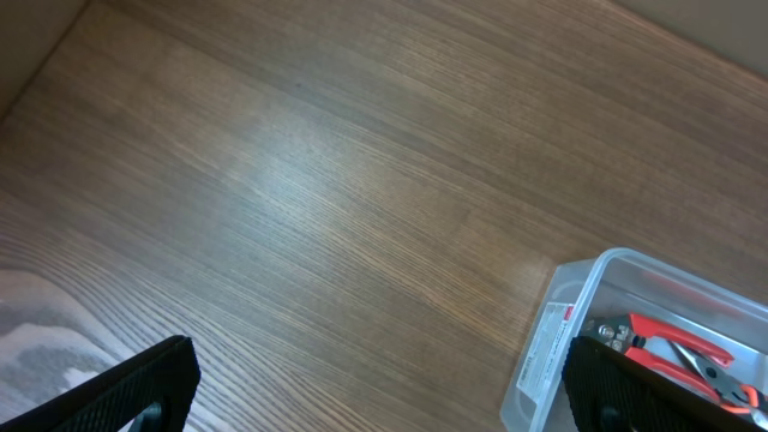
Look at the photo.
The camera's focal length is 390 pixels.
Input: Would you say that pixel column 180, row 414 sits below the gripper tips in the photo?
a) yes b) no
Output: a) yes
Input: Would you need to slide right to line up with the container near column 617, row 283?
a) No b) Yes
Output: b) Yes
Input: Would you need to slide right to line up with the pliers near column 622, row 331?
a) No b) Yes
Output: b) Yes
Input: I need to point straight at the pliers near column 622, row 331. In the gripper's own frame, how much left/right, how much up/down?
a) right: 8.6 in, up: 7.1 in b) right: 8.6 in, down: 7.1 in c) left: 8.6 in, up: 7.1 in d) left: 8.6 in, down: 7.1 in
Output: b) right: 8.6 in, down: 7.1 in
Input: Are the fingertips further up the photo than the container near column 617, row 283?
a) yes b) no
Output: b) no
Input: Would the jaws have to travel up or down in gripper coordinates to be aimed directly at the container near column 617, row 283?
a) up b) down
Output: b) down
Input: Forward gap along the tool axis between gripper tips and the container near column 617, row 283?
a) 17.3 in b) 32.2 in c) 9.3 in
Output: c) 9.3 in
